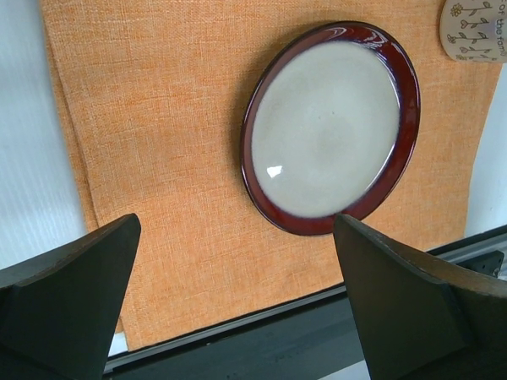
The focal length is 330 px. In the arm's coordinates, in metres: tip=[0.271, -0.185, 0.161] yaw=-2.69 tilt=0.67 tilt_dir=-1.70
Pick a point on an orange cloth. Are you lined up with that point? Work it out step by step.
Orange cloth: pixel (162, 57)
Where the gripper would land if it went straight down: (168, 150)
Offset right in the image ≈ 0.000 m
Offset up in the image ≈ 0.072 m
Image right, in the arm's axes = (cos(yaw), sin(yaw)) = (cos(-2.69), sin(-2.69)) = (-0.900, -0.436)
Image up, in the arm's axes = (-sin(yaw), cos(yaw)) = (0.436, -0.900)
Move = offset right × image right + offset up × image up = 0.000 × (-0.900, -0.436) + 0.072 × (0.436, -0.900) = (0.031, -0.065) m
New position = tip + move = (0.271, -0.185) + (0.031, -0.065) = (0.302, -0.250) m
Distance to move = √(0.031² + (-0.065)²) = 0.072 m
Lined up (within 0.02 m)? 0.072 ≥ 0.02, so no
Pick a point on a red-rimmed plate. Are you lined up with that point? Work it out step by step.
Red-rimmed plate: pixel (329, 137)
Where the gripper would land if it went straight down: (168, 150)
Offset right in the image ≈ 0.154 m
Offset up in the image ≈ 0.000 m
Image right, in the arm's axes = (cos(yaw), sin(yaw)) = (cos(-2.69), sin(-2.69)) = (-0.900, -0.436)
Image up, in the arm's axes = (-sin(yaw), cos(yaw)) = (0.436, -0.900)
Move = offset right × image right + offset up × image up = 0.154 × (-0.900, -0.436) + 0.000 × (0.436, -0.900) = (-0.139, -0.067) m
New position = tip + move = (0.271, -0.185) + (-0.139, -0.067) = (0.132, -0.252) m
Distance to move = √((-0.139)² + (-0.067)²) = 0.154 m
Lined up (within 0.02 m)? 0.154 ≥ 0.02, so no
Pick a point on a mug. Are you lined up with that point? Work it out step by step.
Mug: pixel (474, 16)
Where the gripper would land if it went straight down: (168, 150)
Offset right in the image ≈ 0.281 m
Offset up in the image ≈ 0.108 m
Image right, in the arm's axes = (cos(yaw), sin(yaw)) = (cos(-2.69), sin(-2.69)) = (-0.900, -0.436)
Image up, in the arm's axes = (-sin(yaw), cos(yaw)) = (0.436, -0.900)
Move = offset right × image right + offset up × image up = 0.281 × (-0.900, -0.436) + 0.108 × (0.436, -0.900) = (-0.206, -0.220) m
New position = tip + move = (0.271, -0.185) + (-0.206, -0.220) = (0.065, -0.405) m
Distance to move = √((-0.206)² + (-0.220)²) = 0.301 m
Lined up (within 0.02 m)? 0.301 ≥ 0.02, so no
